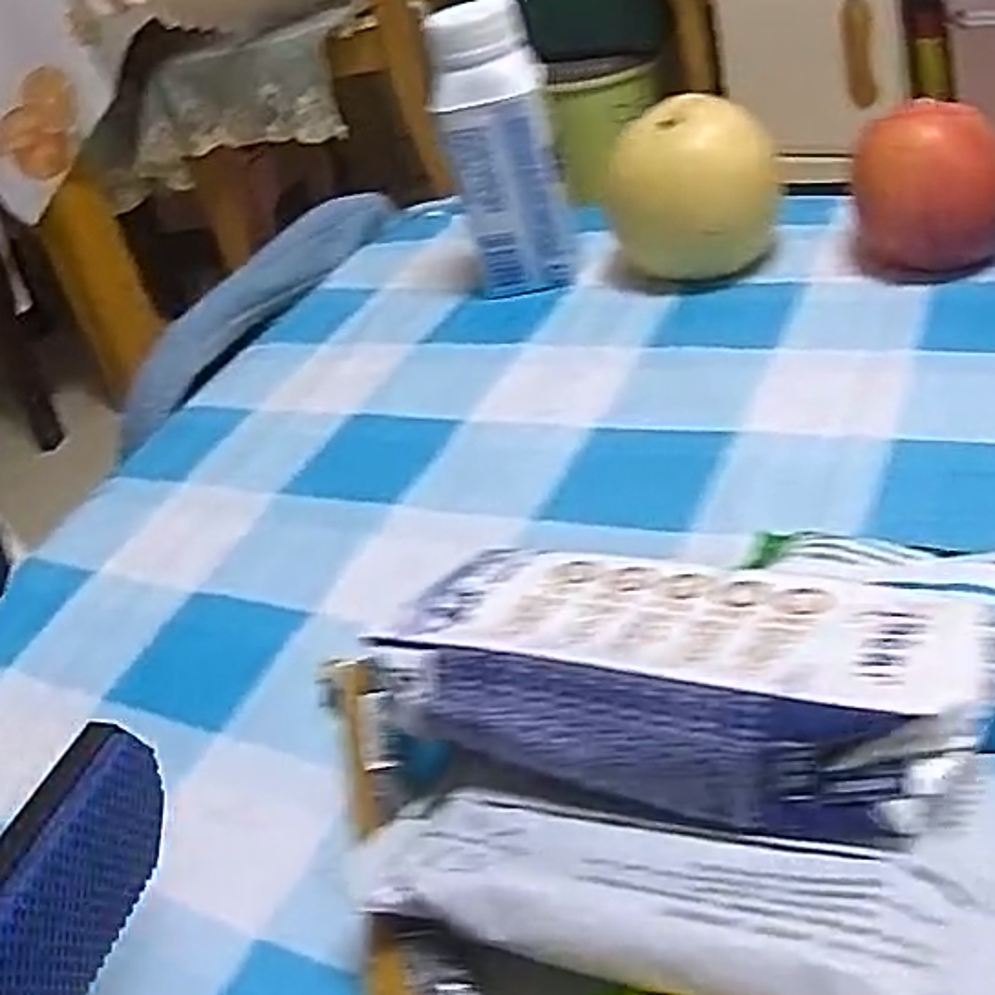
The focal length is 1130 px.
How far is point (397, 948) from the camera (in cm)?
22.3
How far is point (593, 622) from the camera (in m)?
0.247
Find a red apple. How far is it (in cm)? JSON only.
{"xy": [928, 165], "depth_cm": 43.4}
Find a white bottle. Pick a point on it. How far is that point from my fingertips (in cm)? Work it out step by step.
Where the fingertips would meet: at (615, 732), depth ≈ 12.9 cm
White bottle: at (491, 90), depth ≈ 47.6 cm
Ahead = object depth − fingertip depth = 47.6 − 12.9 = 34.7 cm
Right of the fingertips ≈ -5.1 cm
Down from the fingertips ≈ -18.1 cm
Total distance = √(ahead² + right² + down²) = √(34.7² + (-5.1)² + (-18.1)²) = 39.5 cm
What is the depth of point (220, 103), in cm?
151.1
